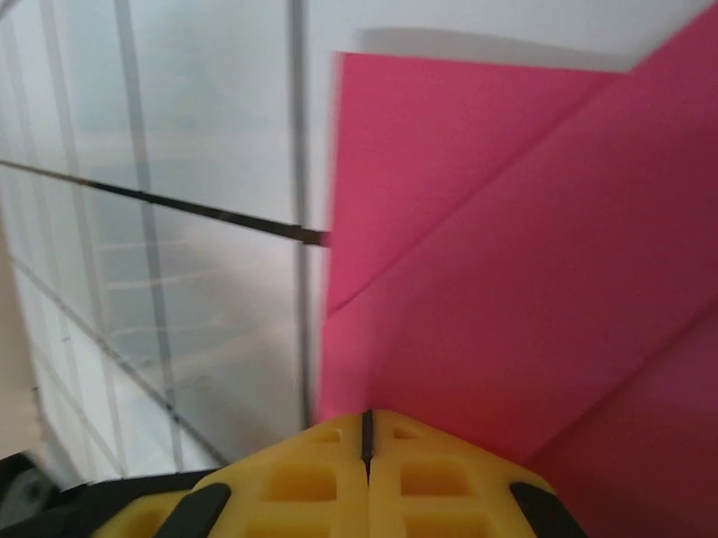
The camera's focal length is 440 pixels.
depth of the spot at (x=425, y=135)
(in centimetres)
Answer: It's about 7.6cm away.
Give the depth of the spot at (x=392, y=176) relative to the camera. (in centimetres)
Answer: About 8.2cm.
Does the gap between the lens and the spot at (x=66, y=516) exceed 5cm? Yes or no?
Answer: Yes.
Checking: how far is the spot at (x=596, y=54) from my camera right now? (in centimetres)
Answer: 5.8cm.
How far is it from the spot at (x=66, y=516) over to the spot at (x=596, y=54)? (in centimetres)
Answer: Looks like 14.9cm.
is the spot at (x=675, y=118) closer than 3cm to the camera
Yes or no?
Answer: No.
